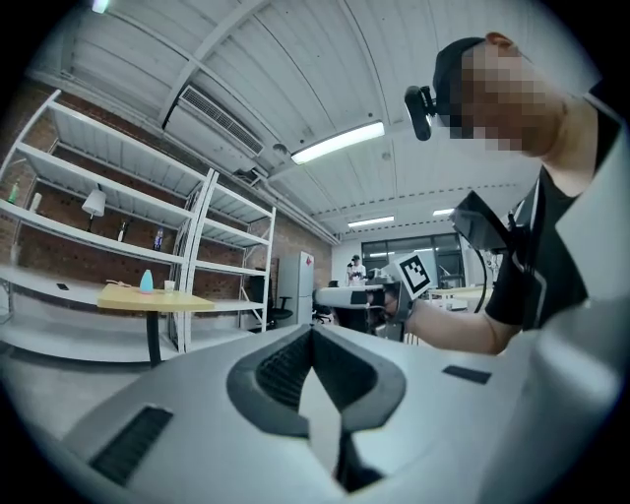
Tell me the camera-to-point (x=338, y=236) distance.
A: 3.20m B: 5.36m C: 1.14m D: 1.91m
B
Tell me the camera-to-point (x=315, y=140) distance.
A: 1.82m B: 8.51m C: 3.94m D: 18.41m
A
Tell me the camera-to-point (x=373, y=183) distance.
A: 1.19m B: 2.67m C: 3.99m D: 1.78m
B
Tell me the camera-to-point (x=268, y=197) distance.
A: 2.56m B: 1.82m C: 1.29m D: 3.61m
A
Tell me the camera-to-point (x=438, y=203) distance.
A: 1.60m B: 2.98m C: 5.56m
B
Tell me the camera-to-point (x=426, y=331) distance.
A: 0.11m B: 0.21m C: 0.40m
B
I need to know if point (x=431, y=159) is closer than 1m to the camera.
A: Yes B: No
B
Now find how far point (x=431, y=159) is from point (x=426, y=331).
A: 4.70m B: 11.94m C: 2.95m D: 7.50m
C
